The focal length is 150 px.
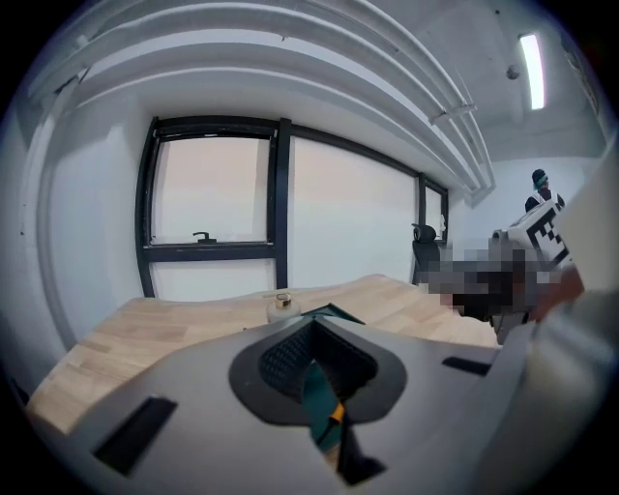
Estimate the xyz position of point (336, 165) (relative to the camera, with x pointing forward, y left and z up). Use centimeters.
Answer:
(100.4, -21.0, 61.1)

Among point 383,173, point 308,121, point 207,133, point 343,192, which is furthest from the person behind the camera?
point 383,173

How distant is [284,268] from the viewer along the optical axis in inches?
34.12

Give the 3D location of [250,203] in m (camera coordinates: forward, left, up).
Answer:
(0.816, 0.338, 0.259)

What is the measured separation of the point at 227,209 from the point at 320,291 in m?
0.678

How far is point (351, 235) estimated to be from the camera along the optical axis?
44.19 inches

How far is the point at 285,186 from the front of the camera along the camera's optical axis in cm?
80.8

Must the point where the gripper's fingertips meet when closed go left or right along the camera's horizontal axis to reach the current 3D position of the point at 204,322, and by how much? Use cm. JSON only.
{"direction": "left", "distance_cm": 31.2}

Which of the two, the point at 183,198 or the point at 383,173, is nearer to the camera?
the point at 183,198

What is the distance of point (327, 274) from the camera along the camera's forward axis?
3.548ft

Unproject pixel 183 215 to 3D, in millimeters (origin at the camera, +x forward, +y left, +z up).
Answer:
(666, 702, 180)

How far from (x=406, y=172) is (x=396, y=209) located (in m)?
0.464

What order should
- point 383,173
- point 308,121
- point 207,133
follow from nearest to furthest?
point 207,133, point 308,121, point 383,173

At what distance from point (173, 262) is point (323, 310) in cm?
85.9

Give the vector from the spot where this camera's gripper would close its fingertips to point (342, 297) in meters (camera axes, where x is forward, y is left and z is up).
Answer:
(0.459, -0.134, -0.152)

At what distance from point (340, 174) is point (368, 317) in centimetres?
98.6

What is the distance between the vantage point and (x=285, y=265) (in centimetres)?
86.6

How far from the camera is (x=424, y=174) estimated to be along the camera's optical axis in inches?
52.71

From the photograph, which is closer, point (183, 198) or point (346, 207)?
point (183, 198)

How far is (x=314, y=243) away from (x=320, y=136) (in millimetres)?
755

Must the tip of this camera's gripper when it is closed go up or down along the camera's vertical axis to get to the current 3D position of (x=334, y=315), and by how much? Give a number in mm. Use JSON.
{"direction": "down", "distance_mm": 112}

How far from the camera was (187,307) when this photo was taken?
0.402m

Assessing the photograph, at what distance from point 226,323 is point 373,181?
1389mm

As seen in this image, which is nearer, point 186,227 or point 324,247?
point 186,227

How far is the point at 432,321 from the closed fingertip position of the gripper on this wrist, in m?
0.484

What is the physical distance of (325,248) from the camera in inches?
41.34

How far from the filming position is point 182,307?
1.298 feet
